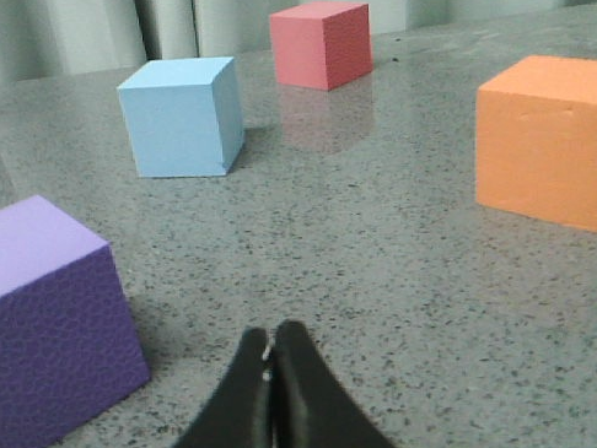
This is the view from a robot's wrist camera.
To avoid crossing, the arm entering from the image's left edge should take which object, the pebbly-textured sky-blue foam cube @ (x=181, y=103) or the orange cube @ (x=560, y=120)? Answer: the pebbly-textured sky-blue foam cube
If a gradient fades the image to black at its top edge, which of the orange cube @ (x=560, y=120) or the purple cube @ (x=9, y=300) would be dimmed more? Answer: the orange cube
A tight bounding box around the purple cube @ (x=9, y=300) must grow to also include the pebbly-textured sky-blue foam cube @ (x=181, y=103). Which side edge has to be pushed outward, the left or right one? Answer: right
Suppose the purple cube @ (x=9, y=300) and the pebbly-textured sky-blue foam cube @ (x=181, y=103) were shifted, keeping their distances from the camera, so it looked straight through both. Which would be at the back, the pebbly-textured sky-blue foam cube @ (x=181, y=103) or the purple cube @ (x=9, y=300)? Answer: the pebbly-textured sky-blue foam cube
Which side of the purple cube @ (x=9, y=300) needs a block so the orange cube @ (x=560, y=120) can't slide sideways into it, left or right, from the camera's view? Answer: right
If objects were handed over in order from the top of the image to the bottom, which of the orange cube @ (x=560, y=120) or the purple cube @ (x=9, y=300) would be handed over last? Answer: the purple cube
